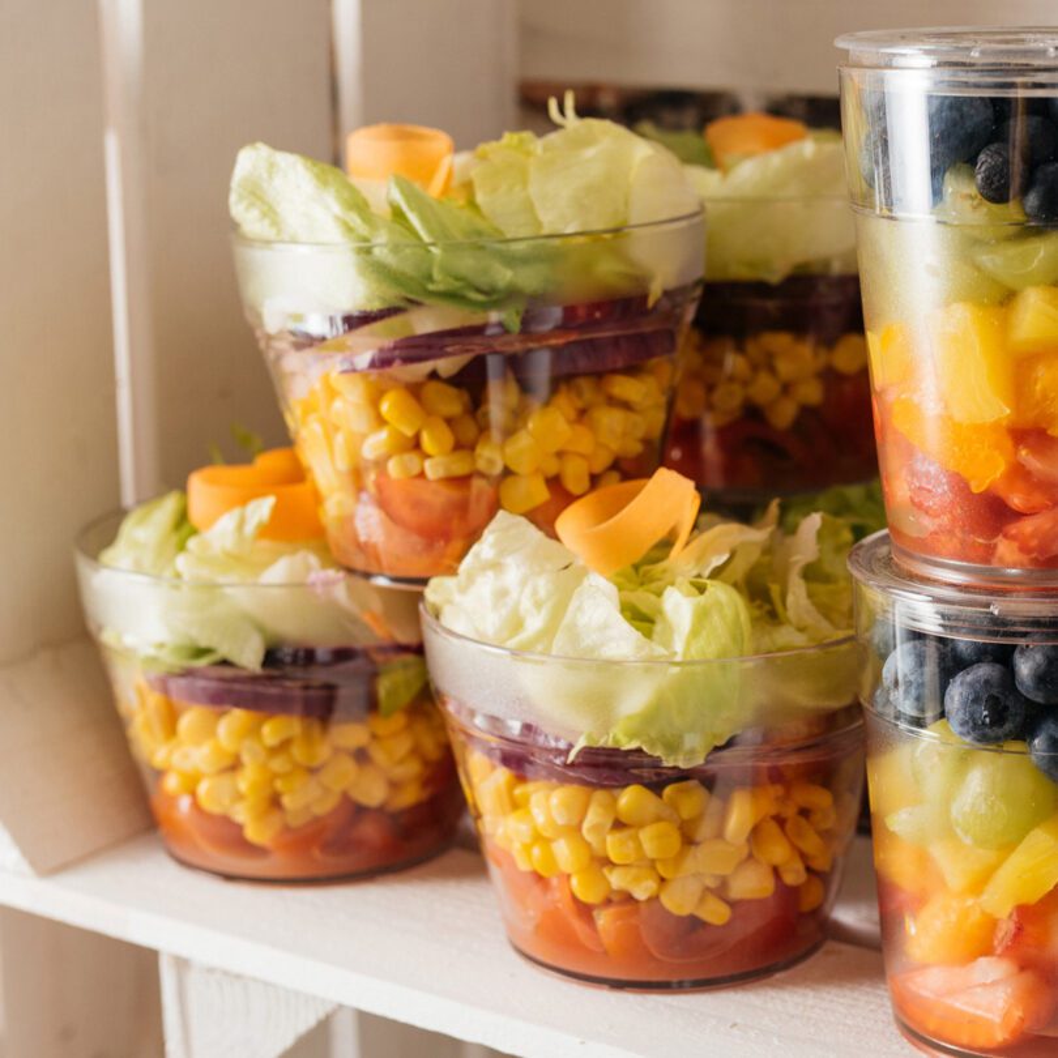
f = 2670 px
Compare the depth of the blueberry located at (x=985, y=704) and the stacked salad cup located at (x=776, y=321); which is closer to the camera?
the blueberry
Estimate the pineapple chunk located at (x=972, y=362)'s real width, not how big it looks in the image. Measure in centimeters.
Looks like 1.5cm.
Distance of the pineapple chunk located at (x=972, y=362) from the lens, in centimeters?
Maybe 50.2cm.
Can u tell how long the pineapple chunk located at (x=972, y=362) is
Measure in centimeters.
My estimate is 2.3cm.
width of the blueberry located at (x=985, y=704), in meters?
My estimate is 0.016m.
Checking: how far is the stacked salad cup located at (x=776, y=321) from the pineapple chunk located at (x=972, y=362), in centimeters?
Approximately 15.2cm.
